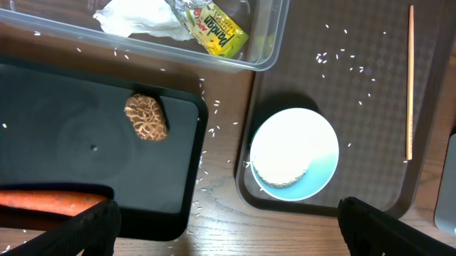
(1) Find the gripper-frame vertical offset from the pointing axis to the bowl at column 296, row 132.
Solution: For the arm to point straight at the bowl at column 296, row 132, its up/down shift in the gripper's own frame is 2.9 inches down.
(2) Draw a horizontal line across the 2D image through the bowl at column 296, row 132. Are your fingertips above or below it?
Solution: The fingertips appear below the bowl at column 296, row 132 in the 2D image.
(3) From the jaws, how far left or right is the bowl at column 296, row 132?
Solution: The left-right offset of the bowl at column 296, row 132 with respect to the end effector is 3.7 inches right.
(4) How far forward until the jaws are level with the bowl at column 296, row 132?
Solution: Along the tool axis, the bowl at column 296, row 132 sits beyond the tool tip by 8.5 inches.
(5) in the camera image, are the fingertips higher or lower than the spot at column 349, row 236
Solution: The fingertips are higher in the camera image.
